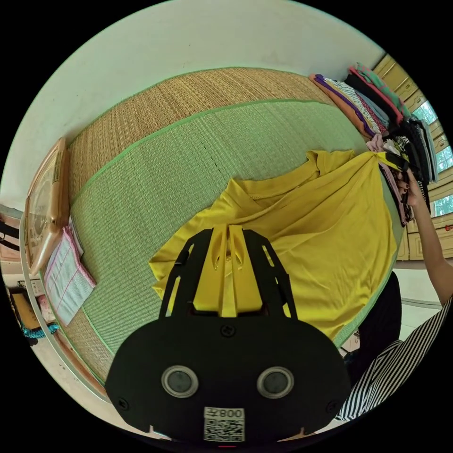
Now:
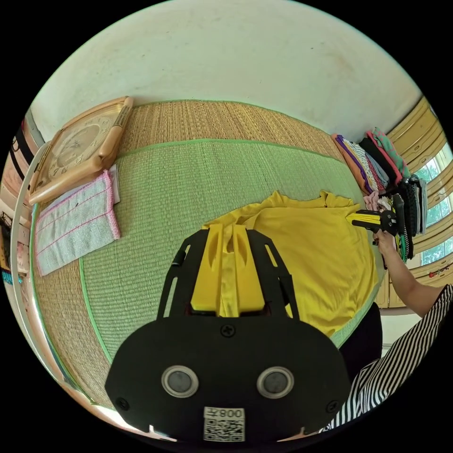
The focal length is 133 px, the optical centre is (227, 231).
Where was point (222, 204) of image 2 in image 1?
[163, 223]
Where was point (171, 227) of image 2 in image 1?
[125, 265]
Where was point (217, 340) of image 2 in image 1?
on the gripper
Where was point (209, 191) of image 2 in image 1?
[147, 211]
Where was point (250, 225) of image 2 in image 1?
hidden
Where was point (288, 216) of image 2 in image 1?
[256, 207]
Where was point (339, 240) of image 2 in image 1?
[341, 213]
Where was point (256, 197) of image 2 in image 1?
[205, 194]
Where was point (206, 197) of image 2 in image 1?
[146, 221]
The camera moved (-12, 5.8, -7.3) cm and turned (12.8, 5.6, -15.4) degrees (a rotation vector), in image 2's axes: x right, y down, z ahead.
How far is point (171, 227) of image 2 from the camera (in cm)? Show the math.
Same point in image 1: (125, 265)
Lens distortion: too large to triangulate
Depth ≈ 24.3 cm
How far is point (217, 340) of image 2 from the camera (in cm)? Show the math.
Same point in image 1: it moves with the camera, so can't triangulate
Depth ≈ 4.3 cm
